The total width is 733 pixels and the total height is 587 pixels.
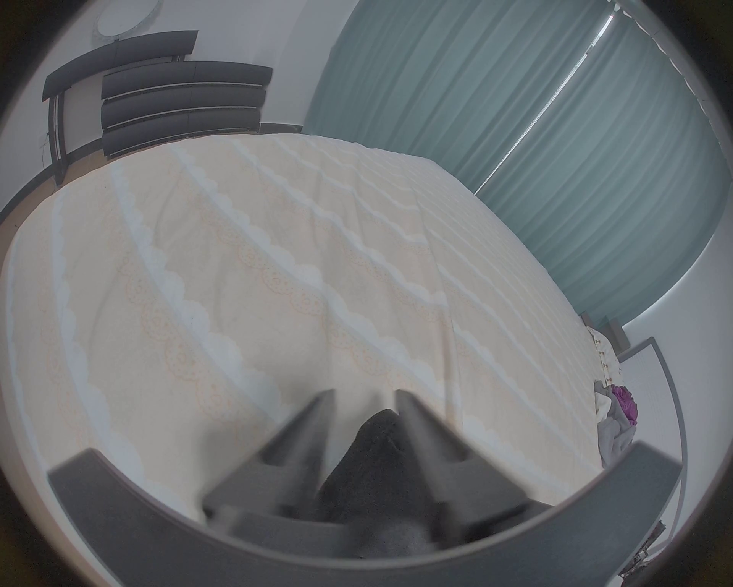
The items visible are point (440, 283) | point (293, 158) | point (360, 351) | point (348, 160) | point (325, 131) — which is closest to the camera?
point (360, 351)

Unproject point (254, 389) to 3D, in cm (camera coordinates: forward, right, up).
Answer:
(8.7, -5.7, -4.9)

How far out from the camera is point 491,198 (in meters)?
1.080

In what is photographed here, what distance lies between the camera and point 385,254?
0.204 meters

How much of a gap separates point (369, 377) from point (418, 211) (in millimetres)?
288

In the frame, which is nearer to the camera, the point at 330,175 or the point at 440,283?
the point at 440,283

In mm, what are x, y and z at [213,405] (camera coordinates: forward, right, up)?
(73, -74, -55)

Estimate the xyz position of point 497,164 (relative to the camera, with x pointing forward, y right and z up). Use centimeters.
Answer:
(97.3, 83.8, 81.9)

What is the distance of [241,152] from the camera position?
199 millimetres

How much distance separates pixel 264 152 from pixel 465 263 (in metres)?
0.342

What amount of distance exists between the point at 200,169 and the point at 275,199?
0.099 m

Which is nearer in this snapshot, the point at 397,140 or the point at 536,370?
the point at 536,370

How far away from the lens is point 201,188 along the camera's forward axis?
0.141m

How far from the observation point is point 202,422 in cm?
6.6

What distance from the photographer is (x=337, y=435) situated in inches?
3.54

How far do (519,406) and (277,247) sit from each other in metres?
0.295

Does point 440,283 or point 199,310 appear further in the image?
point 440,283

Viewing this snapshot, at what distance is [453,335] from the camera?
179 mm

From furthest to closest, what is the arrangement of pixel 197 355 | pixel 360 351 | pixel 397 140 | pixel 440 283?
pixel 397 140 → pixel 440 283 → pixel 360 351 → pixel 197 355

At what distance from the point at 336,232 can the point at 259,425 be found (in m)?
0.170

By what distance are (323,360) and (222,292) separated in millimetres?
77

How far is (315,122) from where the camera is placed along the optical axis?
1584 mm

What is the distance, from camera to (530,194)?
942mm
